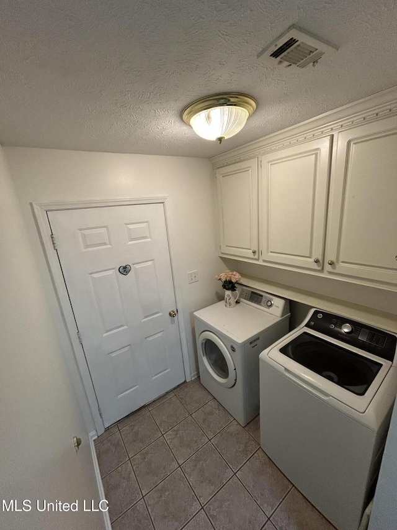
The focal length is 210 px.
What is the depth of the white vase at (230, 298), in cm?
209.4
